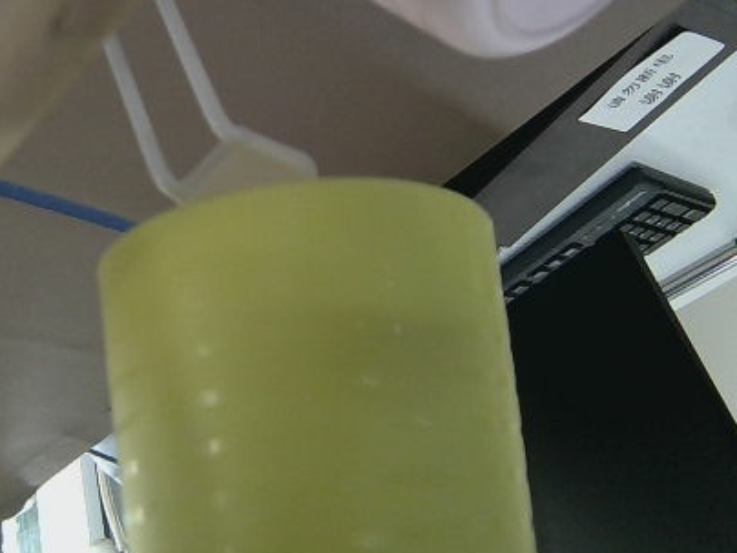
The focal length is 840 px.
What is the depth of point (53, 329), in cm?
48.4
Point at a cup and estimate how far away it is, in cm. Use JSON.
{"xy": [312, 358], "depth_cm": 12.2}
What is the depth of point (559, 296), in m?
0.521
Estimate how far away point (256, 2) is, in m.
0.332
